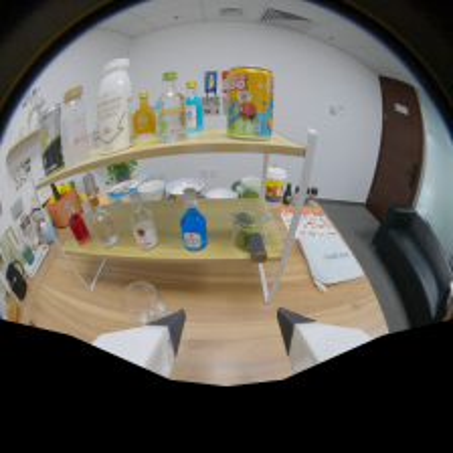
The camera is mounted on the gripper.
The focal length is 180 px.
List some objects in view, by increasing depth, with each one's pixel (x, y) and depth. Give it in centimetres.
1. clear glass bottle: [170, 108], 15.9 cm
2. yellow beverage can: [249, 114], 16.0 cm
3. blue liquid bottle: [195, 122], 25.2 cm
4. clear glass bottle: [142, 225], 25.2 cm
5. blue liquid bottle: [193, 225], 25.2 cm
6. amber liquid bottle: [144, 120], 25.6 cm
7. glass pot with handle: [251, 225], 25.6 cm
8. clear glass bottle: [104, 229], 25.7 cm
9. clear drinking glass: [142, 302], 28.2 cm
10. two-tier wooden shelf rack: [166, 215], 36.9 cm
11. white cloth bag: [330, 261], 43.8 cm
12. clear glass bottle: [89, 185], 60.3 cm

